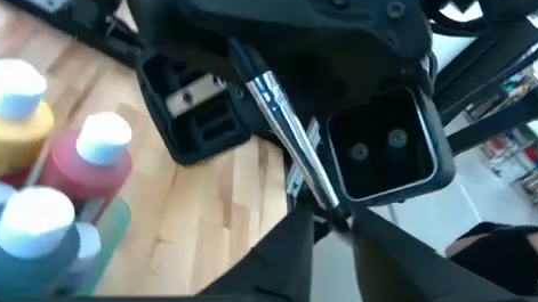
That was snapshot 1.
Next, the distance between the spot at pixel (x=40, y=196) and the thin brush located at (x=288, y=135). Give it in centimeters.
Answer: The estimated distance from the thin brush located at (x=288, y=135) to the spot at pixel (x=40, y=196) is 14.1cm.
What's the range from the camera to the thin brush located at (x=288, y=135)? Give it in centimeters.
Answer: In camera coordinates, the thin brush located at (x=288, y=135) has a depth of 10.6cm.
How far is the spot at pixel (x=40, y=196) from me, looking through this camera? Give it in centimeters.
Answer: From the lens, the spot at pixel (x=40, y=196) is about 18.4cm away.
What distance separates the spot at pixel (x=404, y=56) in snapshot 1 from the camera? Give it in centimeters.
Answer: The range from the camera to the spot at pixel (x=404, y=56) in snapshot 1 is 11.4cm.
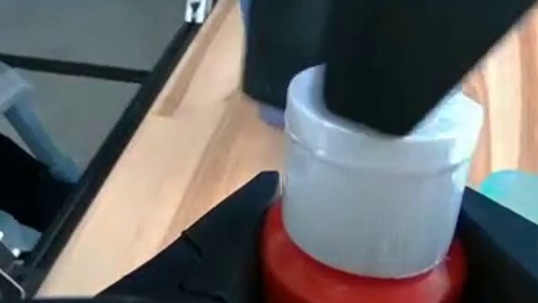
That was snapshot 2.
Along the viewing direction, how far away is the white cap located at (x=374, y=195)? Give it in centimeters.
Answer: The distance between the lens and the white cap located at (x=374, y=195) is 6.1cm.
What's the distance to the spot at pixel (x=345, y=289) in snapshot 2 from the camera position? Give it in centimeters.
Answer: In camera coordinates, the spot at pixel (x=345, y=289) in snapshot 2 has a depth of 6.8cm.
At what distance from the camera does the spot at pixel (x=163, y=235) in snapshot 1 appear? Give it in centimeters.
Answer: The spot at pixel (x=163, y=235) in snapshot 1 is at a depth of 40.9cm.
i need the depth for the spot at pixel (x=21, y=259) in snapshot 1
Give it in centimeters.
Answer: The distance between the lens and the spot at pixel (x=21, y=259) in snapshot 1 is 18.2cm.
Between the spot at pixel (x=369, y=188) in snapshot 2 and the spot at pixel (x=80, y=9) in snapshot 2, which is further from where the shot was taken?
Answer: Looking at the spot at pixel (x=80, y=9) in snapshot 2 and the spot at pixel (x=369, y=188) in snapshot 2, the one further back is the spot at pixel (x=80, y=9) in snapshot 2.
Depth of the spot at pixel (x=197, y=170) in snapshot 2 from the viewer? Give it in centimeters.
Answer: The z-distance from the camera to the spot at pixel (x=197, y=170) in snapshot 2 is 38.0cm.
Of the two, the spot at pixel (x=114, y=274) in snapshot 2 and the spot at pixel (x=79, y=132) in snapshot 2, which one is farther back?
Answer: Looking at the spot at pixel (x=114, y=274) in snapshot 2 and the spot at pixel (x=79, y=132) in snapshot 2, the one further back is the spot at pixel (x=79, y=132) in snapshot 2.
